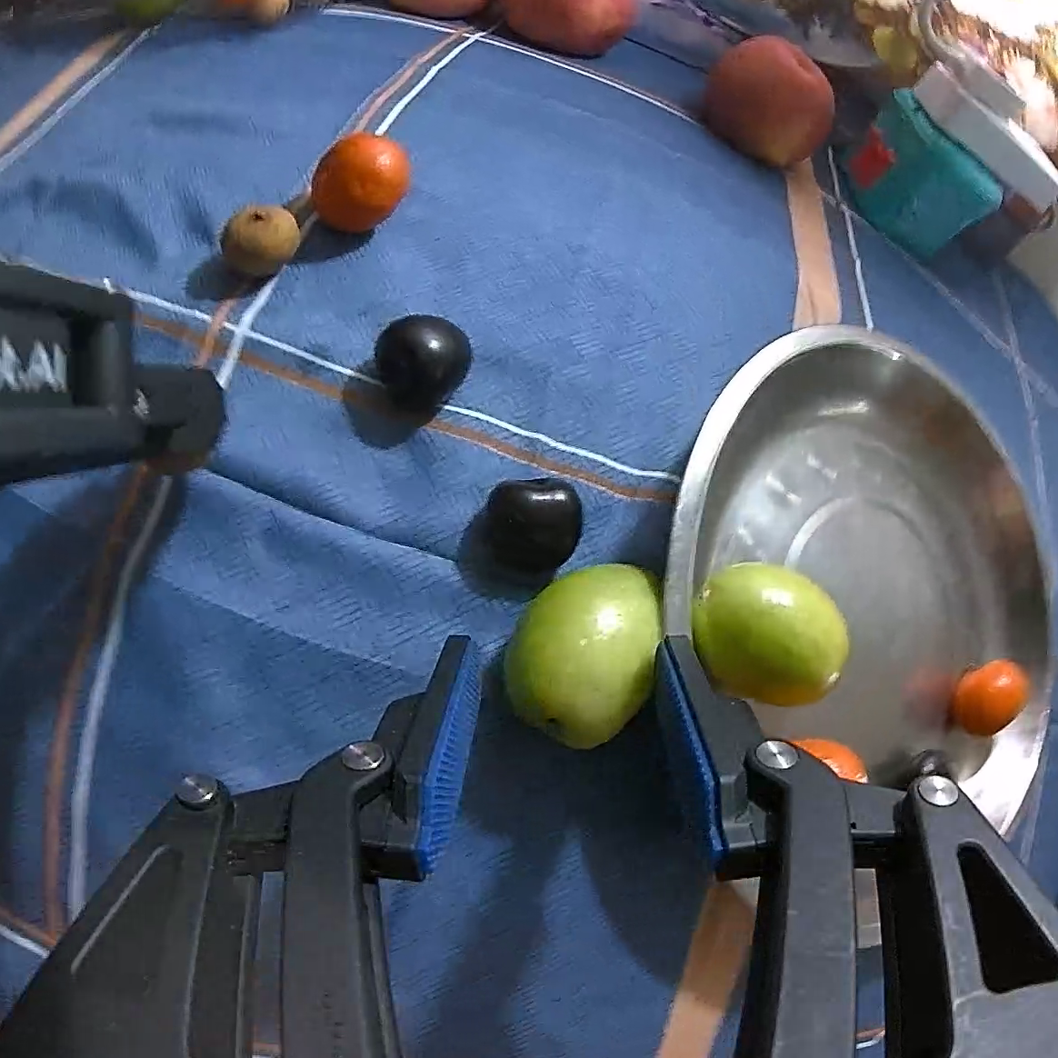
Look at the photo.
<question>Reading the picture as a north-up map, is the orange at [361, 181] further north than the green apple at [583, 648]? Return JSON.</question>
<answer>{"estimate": "yes"}</answer>
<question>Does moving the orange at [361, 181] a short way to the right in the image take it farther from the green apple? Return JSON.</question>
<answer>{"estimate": "no"}</answer>
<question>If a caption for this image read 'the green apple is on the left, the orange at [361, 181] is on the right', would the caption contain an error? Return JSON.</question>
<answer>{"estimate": "yes"}</answer>
